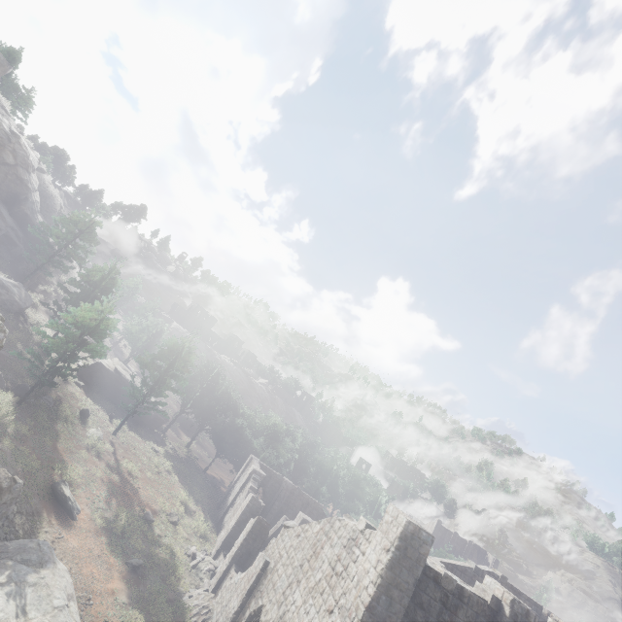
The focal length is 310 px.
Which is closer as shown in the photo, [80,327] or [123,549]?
[123,549]

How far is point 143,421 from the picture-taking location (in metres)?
38.3

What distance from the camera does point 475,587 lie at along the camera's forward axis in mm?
12031

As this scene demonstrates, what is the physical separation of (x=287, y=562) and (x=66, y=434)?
19324 mm

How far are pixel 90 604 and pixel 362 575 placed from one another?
14040 mm

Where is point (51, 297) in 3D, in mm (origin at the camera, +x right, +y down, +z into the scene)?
(-35318, -1782, 42250)

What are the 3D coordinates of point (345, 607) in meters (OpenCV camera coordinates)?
(1.20, 10.35, 10.84)

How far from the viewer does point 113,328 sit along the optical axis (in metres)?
23.7

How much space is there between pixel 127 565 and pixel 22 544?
25.0ft

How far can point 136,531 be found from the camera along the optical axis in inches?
856

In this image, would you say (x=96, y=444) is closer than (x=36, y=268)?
Yes

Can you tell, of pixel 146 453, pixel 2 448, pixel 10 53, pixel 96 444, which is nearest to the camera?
pixel 2 448

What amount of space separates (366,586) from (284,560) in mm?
8182

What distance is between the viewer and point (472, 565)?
21266 millimetres

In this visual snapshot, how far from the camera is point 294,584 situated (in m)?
14.8

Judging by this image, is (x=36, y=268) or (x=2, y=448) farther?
(x=36, y=268)

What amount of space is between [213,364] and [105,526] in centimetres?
2793

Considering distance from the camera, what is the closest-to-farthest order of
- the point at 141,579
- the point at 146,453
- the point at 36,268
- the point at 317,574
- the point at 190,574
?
the point at 317,574, the point at 141,579, the point at 190,574, the point at 146,453, the point at 36,268

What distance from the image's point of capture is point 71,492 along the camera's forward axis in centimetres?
1977

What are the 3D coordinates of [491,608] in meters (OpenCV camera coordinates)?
(6.59, 10.90, 11.38)

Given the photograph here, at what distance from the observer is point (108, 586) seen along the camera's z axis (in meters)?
16.7

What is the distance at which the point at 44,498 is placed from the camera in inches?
685

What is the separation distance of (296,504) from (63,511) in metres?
26.0
